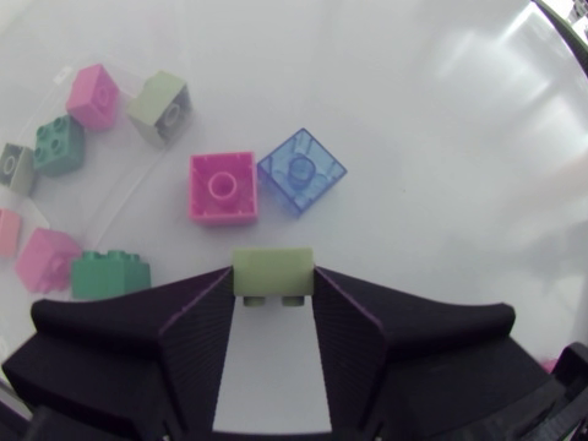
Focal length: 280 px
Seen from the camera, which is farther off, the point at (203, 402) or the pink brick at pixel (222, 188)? the pink brick at pixel (222, 188)
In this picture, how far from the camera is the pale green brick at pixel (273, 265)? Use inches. 4in
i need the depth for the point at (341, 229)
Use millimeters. 148mm
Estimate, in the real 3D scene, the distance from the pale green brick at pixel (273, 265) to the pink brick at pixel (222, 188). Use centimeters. 5cm
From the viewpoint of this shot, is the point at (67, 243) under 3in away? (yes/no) no
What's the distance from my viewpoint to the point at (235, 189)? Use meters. 0.12m
